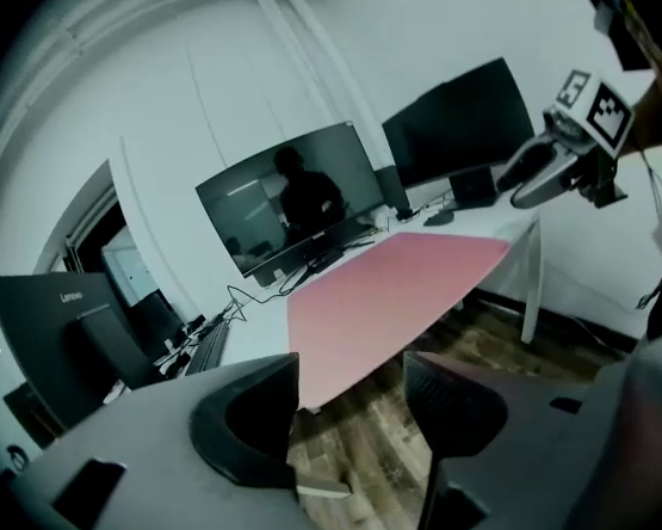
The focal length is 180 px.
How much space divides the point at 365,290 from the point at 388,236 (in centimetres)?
32.6

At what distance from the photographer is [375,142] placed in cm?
80.0

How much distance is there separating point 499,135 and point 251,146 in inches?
37.99

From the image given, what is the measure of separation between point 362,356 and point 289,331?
196 millimetres

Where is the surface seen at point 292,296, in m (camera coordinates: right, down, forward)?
(-0.116, 0.095, 0.538)

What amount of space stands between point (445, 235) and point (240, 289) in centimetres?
85.9

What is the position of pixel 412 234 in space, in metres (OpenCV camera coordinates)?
(0.255, -0.098, 0.531)

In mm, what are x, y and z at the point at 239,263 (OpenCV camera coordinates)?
(-322, -7, 607)

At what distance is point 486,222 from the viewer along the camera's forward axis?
0.36 m

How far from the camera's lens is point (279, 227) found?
24.33 inches

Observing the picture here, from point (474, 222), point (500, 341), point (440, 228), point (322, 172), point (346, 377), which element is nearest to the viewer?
point (346, 377)

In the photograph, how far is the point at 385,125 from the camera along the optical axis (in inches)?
25.60

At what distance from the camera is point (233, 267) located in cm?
80.3

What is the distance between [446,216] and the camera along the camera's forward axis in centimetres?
47.1

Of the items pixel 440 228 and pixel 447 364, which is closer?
pixel 447 364

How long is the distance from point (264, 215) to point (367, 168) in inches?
16.65

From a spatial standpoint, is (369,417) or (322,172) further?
(369,417)

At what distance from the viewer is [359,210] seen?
66.9 cm

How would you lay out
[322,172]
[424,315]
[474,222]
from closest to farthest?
[424,315]
[474,222]
[322,172]

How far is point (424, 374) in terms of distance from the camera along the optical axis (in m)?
0.07

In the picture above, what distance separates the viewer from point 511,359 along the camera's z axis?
1.882ft

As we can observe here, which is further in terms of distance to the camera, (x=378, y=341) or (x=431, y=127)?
(x=431, y=127)

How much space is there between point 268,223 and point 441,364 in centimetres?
63.2
